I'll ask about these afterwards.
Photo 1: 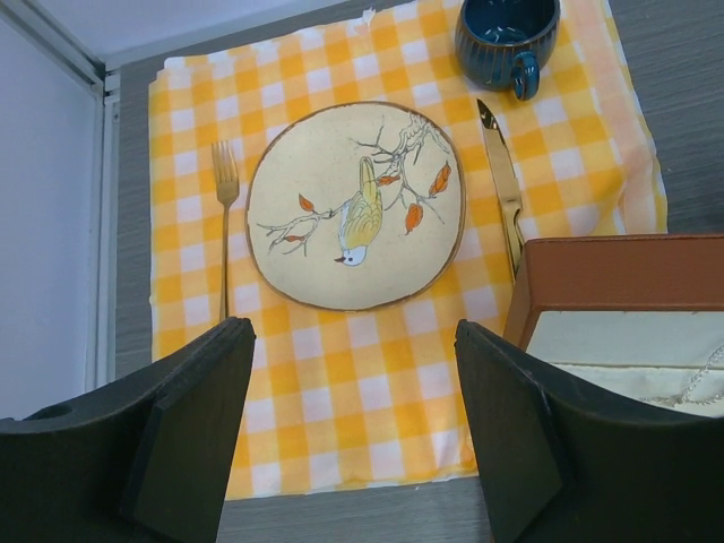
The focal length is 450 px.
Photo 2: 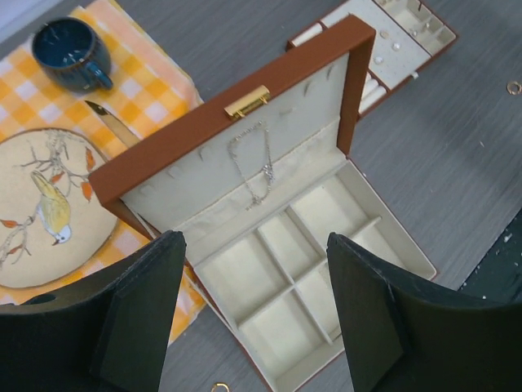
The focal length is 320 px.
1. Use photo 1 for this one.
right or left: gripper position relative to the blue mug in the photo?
left
